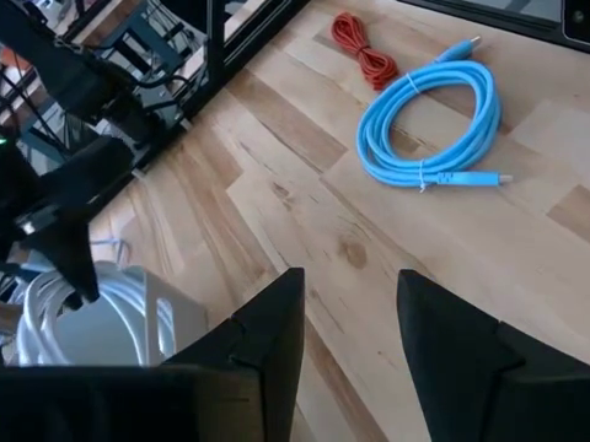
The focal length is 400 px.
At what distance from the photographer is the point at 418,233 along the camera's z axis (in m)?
0.32

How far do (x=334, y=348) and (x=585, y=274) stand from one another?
0.18 m

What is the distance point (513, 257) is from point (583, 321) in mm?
57

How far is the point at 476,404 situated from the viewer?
0.07m

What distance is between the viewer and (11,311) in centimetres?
54.6

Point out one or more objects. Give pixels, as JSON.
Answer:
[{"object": "blue cable", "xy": [432, 129]}]

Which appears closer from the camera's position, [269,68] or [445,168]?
[445,168]

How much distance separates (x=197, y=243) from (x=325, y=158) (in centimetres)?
18.0

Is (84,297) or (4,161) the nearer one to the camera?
(4,161)

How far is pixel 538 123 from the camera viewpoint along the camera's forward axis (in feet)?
0.99

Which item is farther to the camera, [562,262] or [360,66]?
[360,66]

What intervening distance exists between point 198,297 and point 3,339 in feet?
1.14

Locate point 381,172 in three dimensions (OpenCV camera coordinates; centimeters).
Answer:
(7.6, -4.2, 34.5)

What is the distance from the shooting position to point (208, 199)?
1.659ft

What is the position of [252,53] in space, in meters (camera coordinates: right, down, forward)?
(-0.065, -0.260, 0.625)

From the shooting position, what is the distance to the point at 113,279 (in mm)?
350

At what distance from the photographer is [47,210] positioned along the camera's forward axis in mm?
294

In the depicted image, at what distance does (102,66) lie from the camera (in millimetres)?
555
